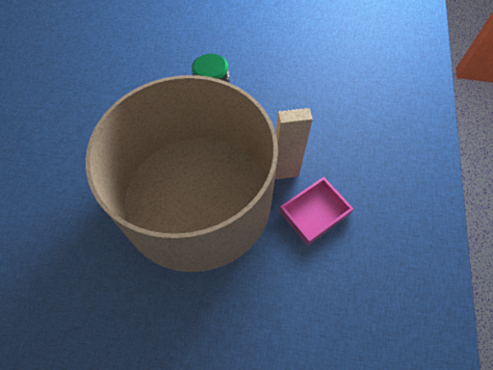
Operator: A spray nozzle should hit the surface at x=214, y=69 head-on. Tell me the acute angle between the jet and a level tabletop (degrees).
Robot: 89 deg.
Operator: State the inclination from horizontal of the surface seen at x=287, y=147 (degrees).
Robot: 90 deg.
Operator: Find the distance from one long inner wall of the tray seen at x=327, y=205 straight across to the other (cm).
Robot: 6 centimetres.
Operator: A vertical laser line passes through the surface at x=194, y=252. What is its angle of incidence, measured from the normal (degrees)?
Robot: 90 deg.
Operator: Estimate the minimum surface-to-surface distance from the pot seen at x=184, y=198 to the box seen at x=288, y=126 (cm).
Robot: 1 centimetre.
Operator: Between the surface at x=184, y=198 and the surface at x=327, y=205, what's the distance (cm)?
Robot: 22 centimetres.
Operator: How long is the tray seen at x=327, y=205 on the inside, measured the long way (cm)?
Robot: 8 centimetres.
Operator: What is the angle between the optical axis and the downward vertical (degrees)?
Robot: 27 deg.
